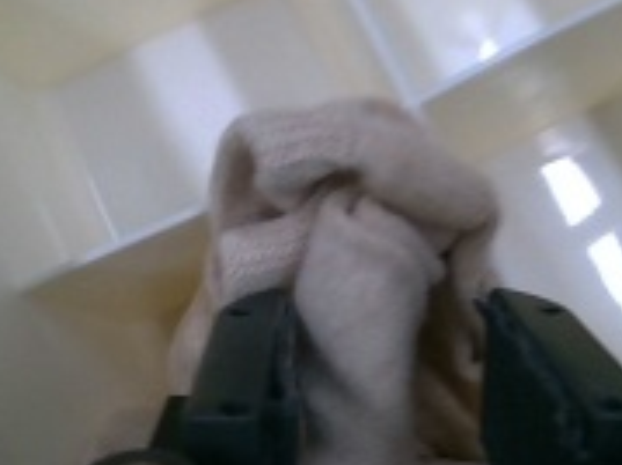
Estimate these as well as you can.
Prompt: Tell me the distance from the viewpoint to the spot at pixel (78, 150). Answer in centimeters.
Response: The spot at pixel (78, 150) sits about 16.8 cm away.

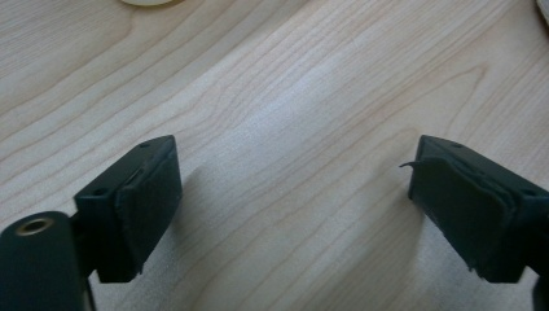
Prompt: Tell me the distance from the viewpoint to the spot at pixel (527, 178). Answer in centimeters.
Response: The spot at pixel (527, 178) sits about 10.3 cm away.

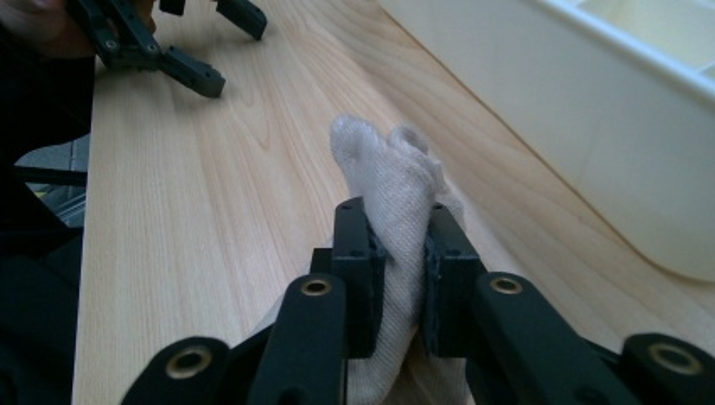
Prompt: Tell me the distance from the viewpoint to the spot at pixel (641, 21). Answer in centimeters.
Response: The spot at pixel (641, 21) sits about 17.0 cm away.

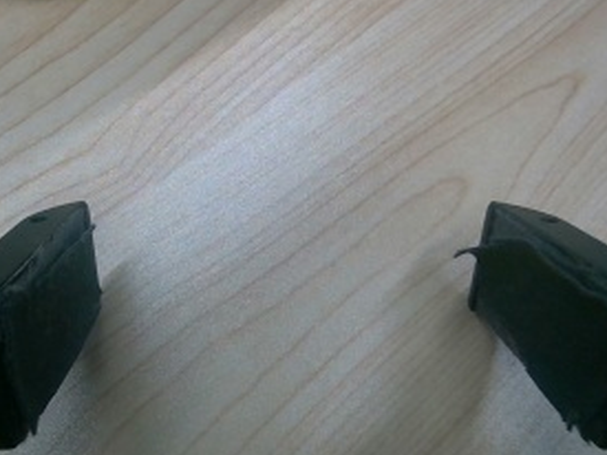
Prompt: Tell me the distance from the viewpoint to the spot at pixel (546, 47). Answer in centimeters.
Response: The spot at pixel (546, 47) sits about 14.1 cm away.

